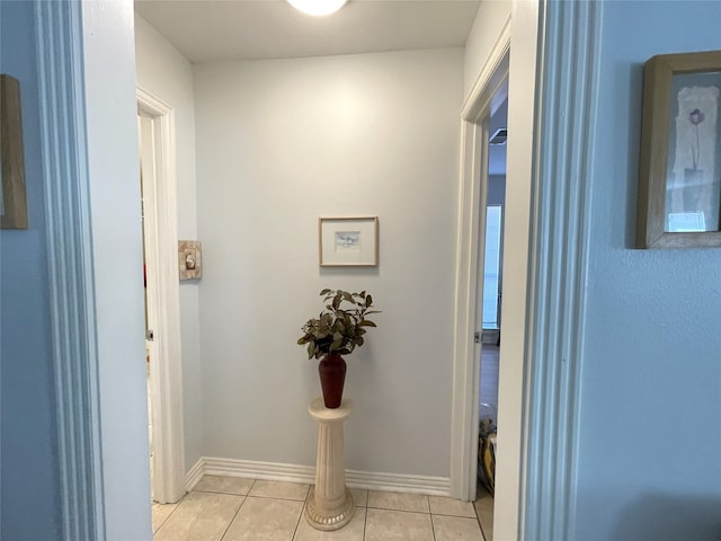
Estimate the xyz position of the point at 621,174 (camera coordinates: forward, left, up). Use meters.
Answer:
(0.57, -0.46, 0.17)

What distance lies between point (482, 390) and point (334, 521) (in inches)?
82.5

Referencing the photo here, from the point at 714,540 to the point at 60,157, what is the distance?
4.85 ft

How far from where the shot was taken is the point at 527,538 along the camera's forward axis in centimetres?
64

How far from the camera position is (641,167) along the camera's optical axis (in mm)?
559

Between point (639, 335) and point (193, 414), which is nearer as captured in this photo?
point (639, 335)

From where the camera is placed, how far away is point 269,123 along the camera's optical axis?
5.82 feet

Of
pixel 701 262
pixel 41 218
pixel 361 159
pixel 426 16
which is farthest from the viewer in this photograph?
pixel 361 159

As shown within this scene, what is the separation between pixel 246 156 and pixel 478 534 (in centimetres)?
228

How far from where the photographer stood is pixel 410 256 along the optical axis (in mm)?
1750

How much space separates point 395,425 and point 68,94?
74.2 inches

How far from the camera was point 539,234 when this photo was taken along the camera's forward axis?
0.59 metres

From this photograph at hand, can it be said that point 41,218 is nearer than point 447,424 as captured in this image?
Yes

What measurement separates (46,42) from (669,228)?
1228 millimetres

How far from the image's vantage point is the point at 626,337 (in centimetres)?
59

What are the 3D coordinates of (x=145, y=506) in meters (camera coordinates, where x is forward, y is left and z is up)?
(0.83, 0.55, -0.61)

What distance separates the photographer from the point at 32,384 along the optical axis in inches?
27.9

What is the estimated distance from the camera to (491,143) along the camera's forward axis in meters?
3.41

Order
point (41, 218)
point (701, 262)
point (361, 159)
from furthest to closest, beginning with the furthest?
1. point (361, 159)
2. point (41, 218)
3. point (701, 262)

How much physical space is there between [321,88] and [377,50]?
0.35 metres

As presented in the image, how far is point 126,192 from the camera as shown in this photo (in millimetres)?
762

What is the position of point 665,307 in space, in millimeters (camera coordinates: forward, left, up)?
(584, -553, -66)

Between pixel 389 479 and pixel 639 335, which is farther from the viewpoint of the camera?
pixel 389 479
